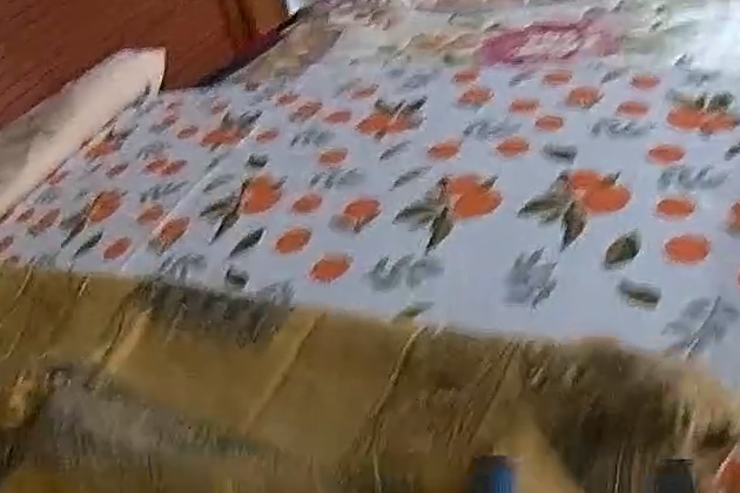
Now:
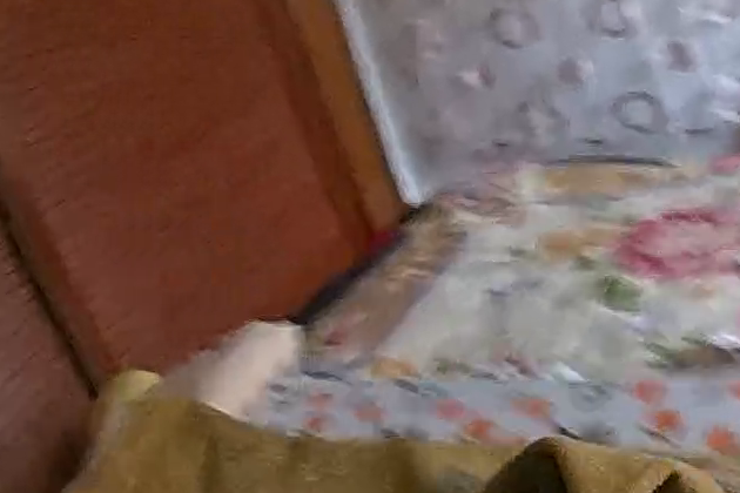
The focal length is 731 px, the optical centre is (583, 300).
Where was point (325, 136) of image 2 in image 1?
out of view
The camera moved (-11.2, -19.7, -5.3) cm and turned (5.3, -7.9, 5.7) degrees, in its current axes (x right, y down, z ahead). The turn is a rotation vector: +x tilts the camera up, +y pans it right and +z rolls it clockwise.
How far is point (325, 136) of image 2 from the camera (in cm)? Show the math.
Same point in image 1: out of view, so can't triangulate
Depth ≈ 140.8 cm
